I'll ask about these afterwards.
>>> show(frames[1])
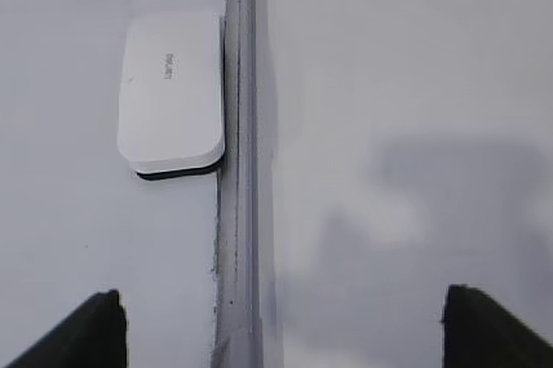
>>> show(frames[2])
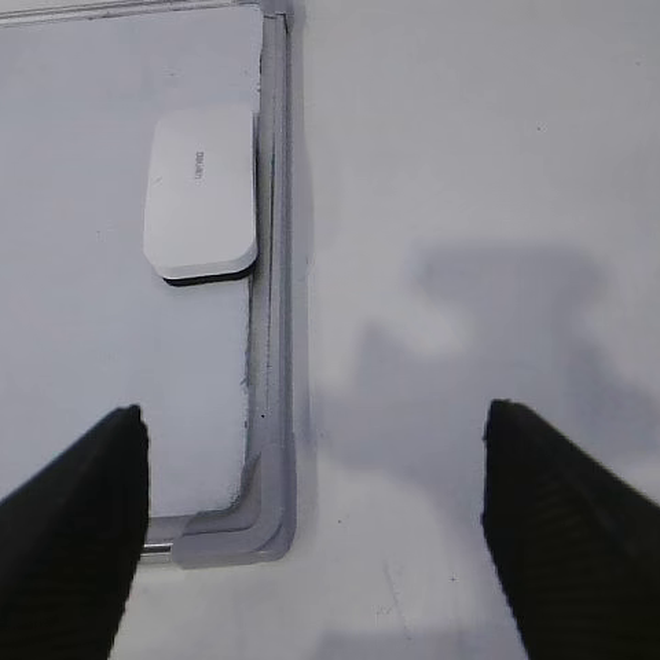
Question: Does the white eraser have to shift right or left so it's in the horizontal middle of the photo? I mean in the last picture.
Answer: right

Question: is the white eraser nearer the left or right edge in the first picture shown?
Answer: left

